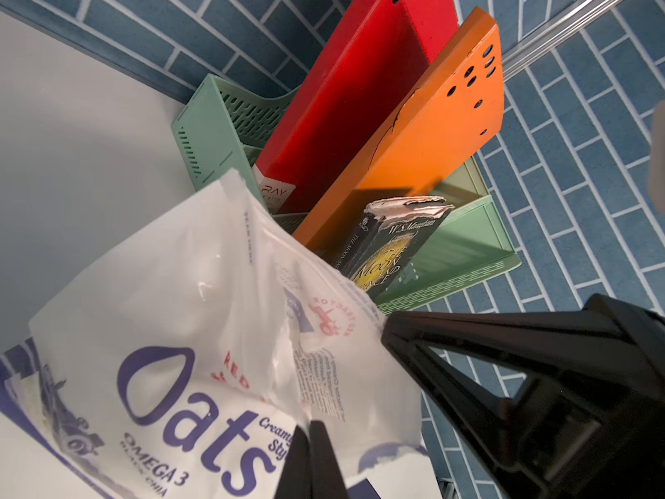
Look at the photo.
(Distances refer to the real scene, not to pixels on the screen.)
distance from point (427,350) to point (525,69) is roughly 69 cm
The estimated distance from point (322,117) to point (495,126) is 22 cm.
The z-distance from the camera to point (525,69) is 60 cm.
